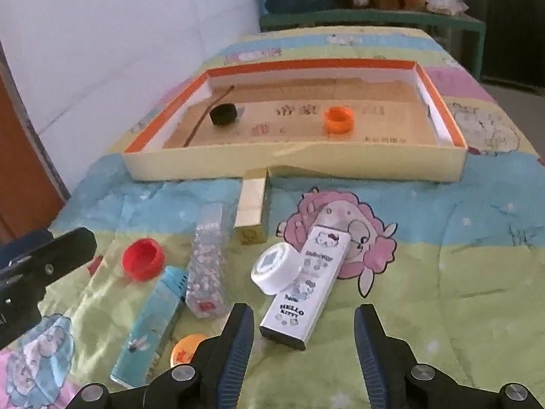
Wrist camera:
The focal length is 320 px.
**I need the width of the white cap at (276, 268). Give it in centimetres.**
Around 3 centimetres, I'd say.

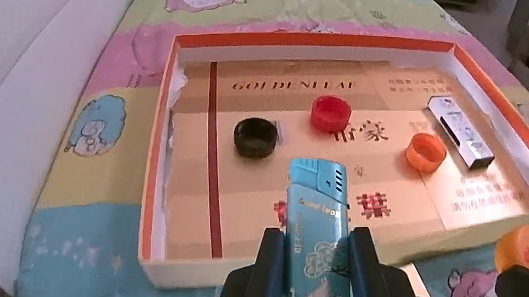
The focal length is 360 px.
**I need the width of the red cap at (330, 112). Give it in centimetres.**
Around 3 centimetres, I'd say.

